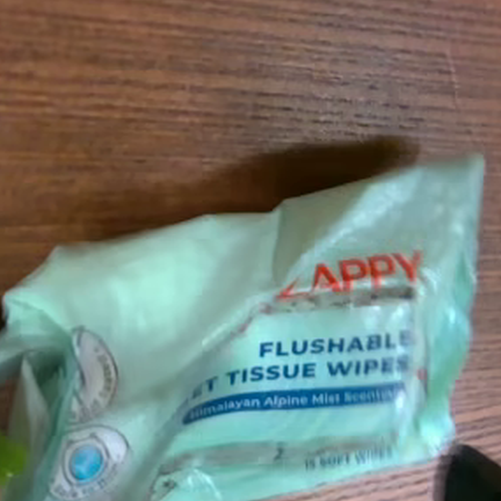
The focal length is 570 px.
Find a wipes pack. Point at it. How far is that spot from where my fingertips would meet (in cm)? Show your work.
Where the fingertips would meet: pixel (197, 477), depth ≈ 9.5 cm
Wipes pack: pixel (231, 347), depth ≈ 11.0 cm
Forward = object depth - fingertip depth = 11.0 - 9.5 = 1.5 cm
Right of the fingertips ≈ 0.6 cm
Down from the fingertips ≈ -2.0 cm
Distance = sqrt(forward^2 + right^2 + down^2) = sqrt(1.5^2 + 0.6^2 + (-2.0)^2) = 2.6 cm
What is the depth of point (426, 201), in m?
0.112
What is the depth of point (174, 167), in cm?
11.9
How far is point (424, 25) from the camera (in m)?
0.128
